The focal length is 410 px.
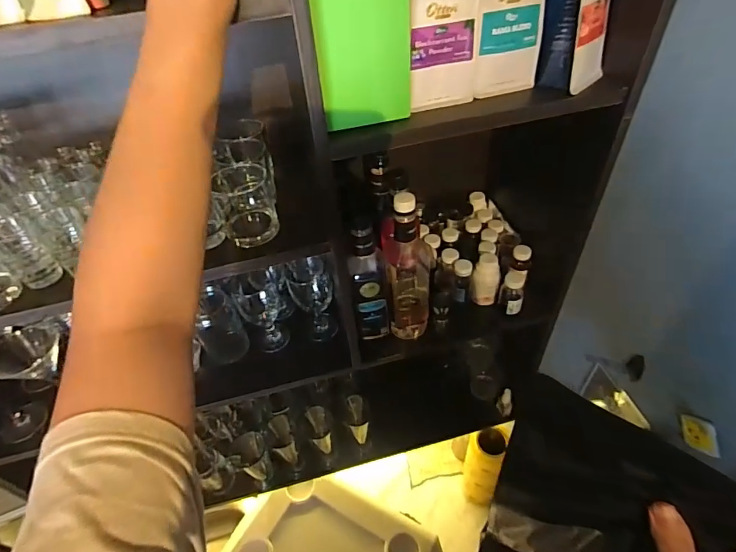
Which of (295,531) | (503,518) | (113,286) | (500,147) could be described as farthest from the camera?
(295,531)

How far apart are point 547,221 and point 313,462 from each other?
73.4 cm

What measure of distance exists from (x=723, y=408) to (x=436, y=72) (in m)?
0.517

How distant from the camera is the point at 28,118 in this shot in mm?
606

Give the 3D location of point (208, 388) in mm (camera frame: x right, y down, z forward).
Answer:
(-355, 251, 915)

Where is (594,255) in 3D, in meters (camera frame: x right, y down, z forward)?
(0.374, -0.033, 0.683)

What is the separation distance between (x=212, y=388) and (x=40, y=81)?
0.635 meters

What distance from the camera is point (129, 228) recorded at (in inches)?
10.34

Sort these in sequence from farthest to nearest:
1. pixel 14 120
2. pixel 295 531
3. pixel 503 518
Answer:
1. pixel 295 531
2. pixel 14 120
3. pixel 503 518

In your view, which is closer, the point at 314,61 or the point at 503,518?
the point at 503,518

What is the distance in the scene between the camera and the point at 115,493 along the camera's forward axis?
0.724ft

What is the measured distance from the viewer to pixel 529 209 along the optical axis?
2.602ft

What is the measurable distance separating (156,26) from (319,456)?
2.984ft

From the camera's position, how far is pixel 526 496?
33.7 centimetres

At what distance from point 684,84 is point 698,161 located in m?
0.109

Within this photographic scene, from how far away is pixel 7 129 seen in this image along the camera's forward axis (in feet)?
1.933

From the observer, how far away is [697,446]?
1.611ft

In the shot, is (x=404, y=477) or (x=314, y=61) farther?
(x=404, y=477)

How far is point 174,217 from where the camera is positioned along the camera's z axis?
279 millimetres

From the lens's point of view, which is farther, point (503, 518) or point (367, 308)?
point (367, 308)

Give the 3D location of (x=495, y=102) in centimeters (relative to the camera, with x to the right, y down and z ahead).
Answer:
(15.6, -21.2, 50.7)

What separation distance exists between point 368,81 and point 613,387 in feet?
1.884

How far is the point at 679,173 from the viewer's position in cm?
52.1
